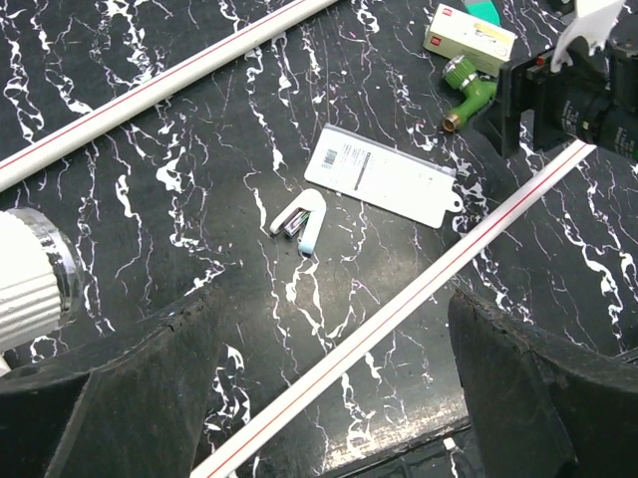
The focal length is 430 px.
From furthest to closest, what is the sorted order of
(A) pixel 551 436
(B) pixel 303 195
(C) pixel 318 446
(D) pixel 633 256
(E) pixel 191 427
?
(D) pixel 633 256 → (B) pixel 303 195 → (C) pixel 318 446 → (E) pixel 191 427 → (A) pixel 551 436

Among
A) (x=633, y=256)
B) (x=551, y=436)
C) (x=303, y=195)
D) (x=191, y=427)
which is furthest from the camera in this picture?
(x=633, y=256)

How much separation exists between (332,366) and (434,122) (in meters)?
0.334

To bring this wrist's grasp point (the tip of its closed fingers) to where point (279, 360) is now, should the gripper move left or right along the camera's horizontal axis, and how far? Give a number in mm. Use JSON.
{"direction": "left", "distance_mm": 46}

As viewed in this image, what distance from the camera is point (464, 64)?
540mm

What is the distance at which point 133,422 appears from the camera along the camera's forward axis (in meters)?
0.084

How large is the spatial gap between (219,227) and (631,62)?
15.74 inches

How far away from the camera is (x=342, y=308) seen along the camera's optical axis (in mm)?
473

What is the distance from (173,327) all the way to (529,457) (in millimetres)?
83

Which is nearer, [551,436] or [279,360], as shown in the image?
[551,436]

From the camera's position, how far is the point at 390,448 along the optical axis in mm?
434

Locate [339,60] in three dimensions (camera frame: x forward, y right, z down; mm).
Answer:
(572, 28, -237)

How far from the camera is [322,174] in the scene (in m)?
0.515

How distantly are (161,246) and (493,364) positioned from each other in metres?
0.432

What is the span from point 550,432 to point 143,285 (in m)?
0.451

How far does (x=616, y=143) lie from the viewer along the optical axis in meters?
0.342

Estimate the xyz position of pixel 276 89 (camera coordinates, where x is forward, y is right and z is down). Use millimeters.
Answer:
(550, -53, -190)

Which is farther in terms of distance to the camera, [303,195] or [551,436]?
[303,195]

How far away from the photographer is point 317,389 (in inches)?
16.87

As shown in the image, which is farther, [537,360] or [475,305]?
[475,305]

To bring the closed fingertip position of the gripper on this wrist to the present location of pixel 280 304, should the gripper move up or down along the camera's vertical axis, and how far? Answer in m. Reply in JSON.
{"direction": "down", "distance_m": 0.051}

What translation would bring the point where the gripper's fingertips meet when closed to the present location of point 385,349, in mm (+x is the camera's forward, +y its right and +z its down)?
(314, 67, 100)

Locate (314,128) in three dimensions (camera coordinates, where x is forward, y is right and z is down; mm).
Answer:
(537, -5, -136)

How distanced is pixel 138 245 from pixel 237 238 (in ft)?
0.348

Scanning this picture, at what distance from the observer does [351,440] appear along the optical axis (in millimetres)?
433

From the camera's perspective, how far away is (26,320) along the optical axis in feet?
0.378

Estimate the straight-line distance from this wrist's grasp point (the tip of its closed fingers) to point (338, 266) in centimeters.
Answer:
33.8
